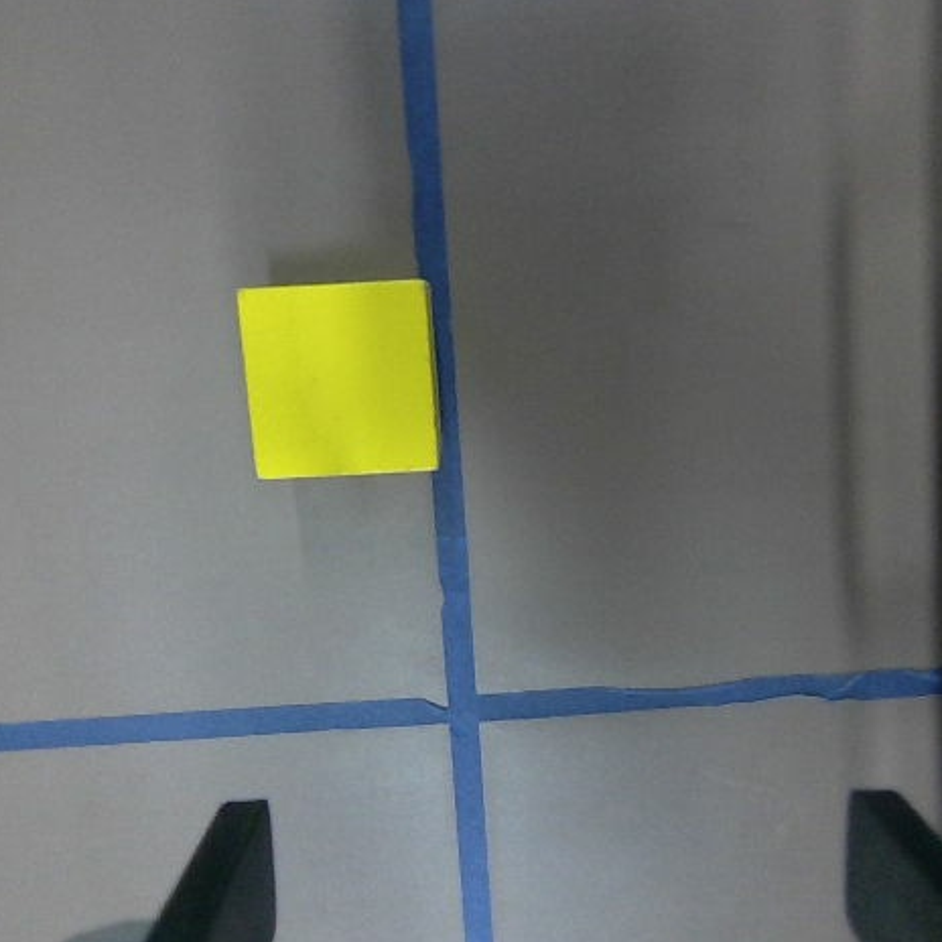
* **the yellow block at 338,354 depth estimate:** 24.9 centimetres.
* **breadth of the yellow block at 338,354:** 5.0 centimetres.
